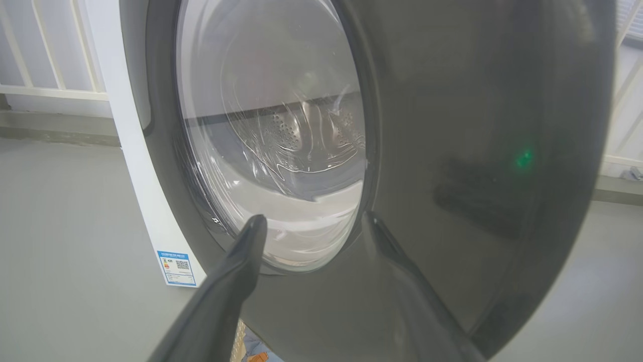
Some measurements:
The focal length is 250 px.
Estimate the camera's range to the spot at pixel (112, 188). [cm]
92.8 cm from the camera.
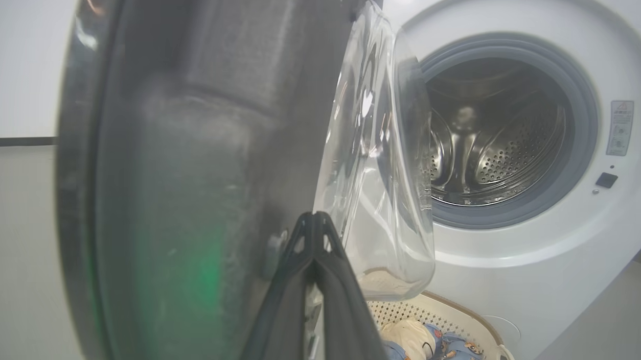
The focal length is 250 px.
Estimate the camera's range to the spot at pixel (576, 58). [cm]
33.9 cm from the camera.
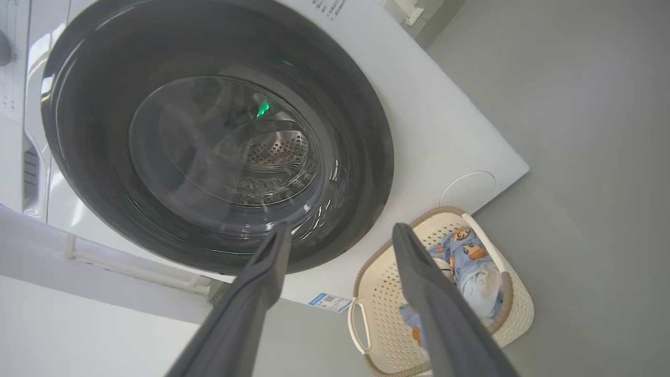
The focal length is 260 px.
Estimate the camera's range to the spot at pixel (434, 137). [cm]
40.7 cm from the camera.
